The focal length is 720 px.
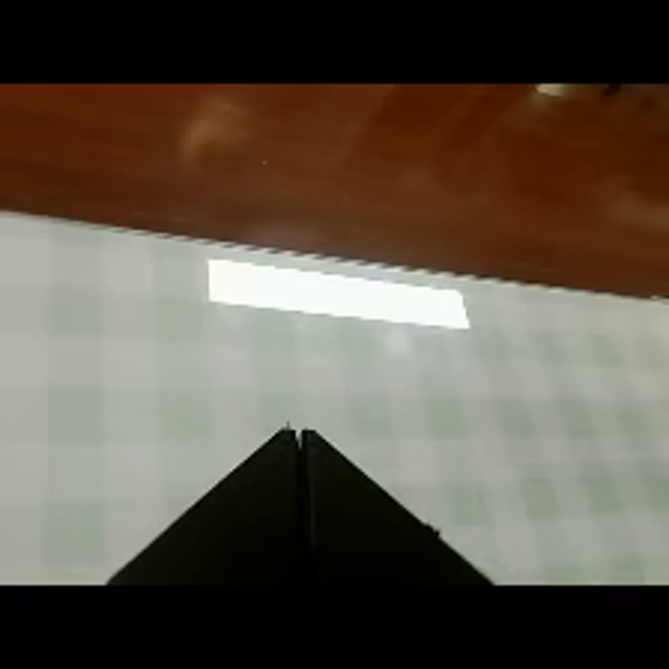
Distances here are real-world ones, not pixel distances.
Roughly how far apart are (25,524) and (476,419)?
1.237ft

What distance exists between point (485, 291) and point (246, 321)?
267 mm

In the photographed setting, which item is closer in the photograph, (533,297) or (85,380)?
(85,380)

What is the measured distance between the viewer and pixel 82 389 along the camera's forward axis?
0.49m

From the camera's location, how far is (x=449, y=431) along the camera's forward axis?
2.017 feet

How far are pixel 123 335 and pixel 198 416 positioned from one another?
0.08 m

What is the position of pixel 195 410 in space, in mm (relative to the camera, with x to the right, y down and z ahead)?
(-85, 47, 523)

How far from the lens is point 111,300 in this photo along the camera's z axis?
531mm

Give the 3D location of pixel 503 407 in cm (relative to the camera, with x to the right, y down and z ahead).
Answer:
(17.4, 5.6, 65.3)

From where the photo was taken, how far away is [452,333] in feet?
2.19

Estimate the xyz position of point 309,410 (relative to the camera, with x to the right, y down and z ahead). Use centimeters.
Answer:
(-0.2, 5.1, 56.5)

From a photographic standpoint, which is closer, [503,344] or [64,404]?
[64,404]

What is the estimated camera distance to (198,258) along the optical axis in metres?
0.58

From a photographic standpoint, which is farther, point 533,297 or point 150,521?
point 533,297

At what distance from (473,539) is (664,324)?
407mm

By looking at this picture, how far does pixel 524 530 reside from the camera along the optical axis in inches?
23.55

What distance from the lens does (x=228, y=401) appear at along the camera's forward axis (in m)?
0.54

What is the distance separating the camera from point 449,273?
2.325 ft

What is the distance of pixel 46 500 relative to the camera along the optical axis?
453mm

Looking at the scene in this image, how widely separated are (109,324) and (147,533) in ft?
0.50

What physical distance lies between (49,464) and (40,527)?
1.60 inches
